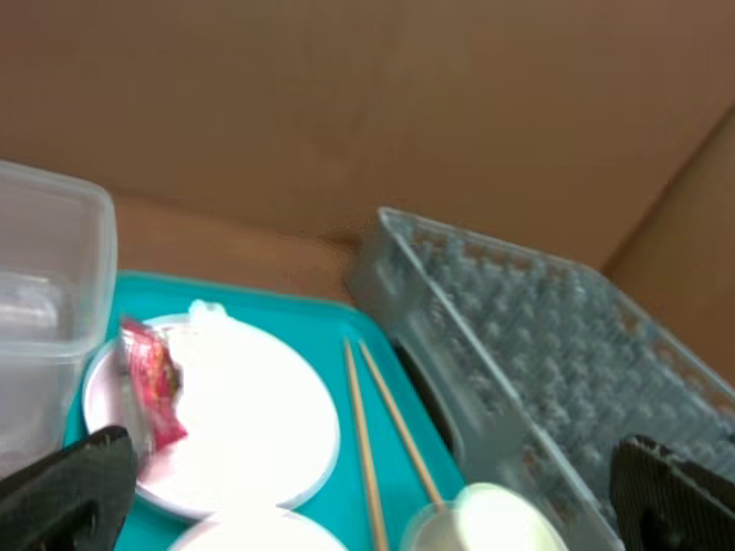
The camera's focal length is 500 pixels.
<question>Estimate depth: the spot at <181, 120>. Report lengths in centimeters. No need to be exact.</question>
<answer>56 cm</answer>
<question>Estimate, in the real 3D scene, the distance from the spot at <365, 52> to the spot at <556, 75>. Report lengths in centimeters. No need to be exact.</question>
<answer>29 cm</answer>
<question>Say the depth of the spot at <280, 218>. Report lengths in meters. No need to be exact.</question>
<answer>0.69 m</answer>
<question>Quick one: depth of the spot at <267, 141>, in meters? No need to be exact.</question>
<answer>0.61 m</answer>
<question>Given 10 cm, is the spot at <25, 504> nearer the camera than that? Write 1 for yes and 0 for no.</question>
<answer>1</answer>
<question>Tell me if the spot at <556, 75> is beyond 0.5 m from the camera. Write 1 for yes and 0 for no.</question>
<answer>1</answer>
